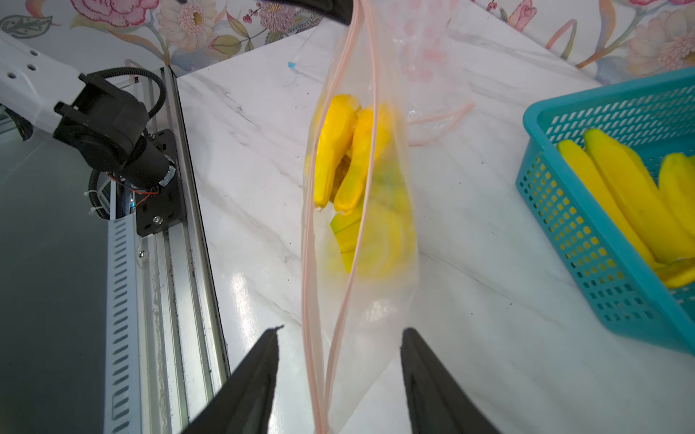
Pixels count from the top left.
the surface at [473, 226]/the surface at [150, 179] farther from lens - The surface at [150, 179]
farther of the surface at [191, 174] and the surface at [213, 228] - The surface at [191, 174]
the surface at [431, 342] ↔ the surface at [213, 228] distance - 32.5 cm
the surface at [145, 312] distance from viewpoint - 31.5 cm
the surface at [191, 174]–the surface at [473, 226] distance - 45.5 cm
